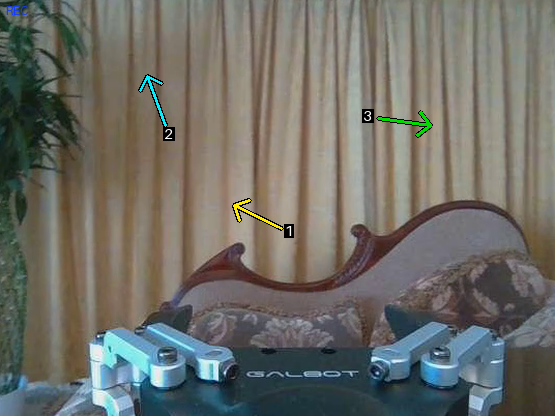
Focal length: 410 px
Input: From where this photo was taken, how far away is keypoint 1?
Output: 2.36 m
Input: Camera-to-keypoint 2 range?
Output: 2.32 m
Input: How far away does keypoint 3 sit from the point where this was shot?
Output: 2.49 m
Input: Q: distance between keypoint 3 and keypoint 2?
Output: 1.69 m
